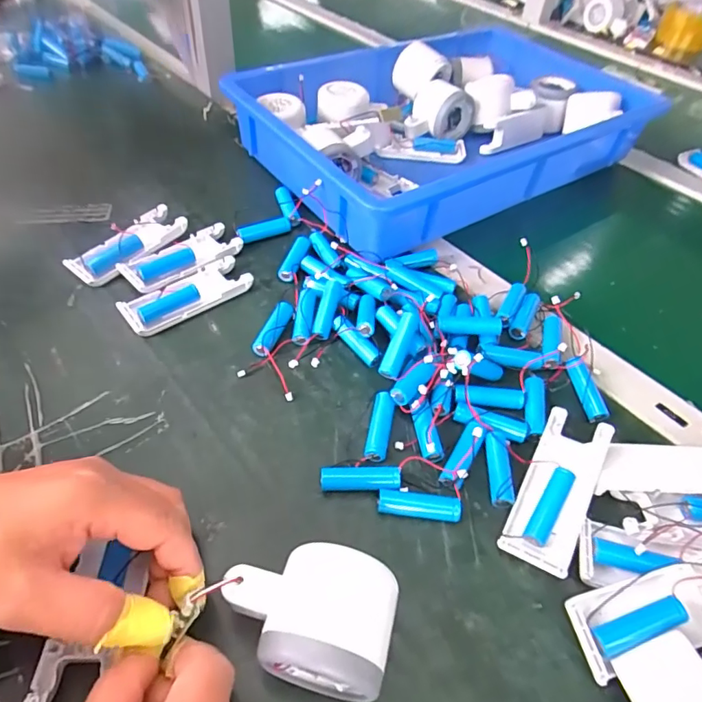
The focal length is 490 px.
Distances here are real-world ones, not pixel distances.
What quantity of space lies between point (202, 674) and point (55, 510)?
91mm

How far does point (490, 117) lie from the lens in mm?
593

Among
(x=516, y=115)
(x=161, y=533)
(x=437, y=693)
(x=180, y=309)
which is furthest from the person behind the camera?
(x=516, y=115)

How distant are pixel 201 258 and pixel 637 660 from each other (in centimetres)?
41.7

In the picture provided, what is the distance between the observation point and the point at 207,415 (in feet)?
1.149

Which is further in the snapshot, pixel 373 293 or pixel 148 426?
pixel 373 293

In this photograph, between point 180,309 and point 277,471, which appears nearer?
point 277,471

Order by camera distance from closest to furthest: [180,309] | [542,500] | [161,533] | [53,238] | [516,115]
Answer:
[161,533]
[542,500]
[180,309]
[53,238]
[516,115]

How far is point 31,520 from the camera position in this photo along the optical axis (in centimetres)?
20.0

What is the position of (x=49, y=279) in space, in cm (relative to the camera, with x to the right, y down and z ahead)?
(-25.7, -6.0, 42.0)

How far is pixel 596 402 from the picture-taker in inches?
14.09

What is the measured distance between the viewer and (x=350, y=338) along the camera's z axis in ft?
1.250

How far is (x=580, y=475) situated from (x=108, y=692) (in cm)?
27.7

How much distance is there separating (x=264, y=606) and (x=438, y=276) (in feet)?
0.988

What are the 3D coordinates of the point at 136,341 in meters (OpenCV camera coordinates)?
(-0.167, -0.007, 0.385)

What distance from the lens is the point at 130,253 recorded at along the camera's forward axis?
1.403ft

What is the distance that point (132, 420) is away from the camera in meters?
0.343

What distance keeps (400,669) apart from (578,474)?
159mm

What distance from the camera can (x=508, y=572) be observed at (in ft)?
0.958

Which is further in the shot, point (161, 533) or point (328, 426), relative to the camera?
point (328, 426)

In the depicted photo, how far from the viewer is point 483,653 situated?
26.4 cm

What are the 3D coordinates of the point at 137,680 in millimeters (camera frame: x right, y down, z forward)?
(-90, 139, 209)

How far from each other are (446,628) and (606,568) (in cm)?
10.2
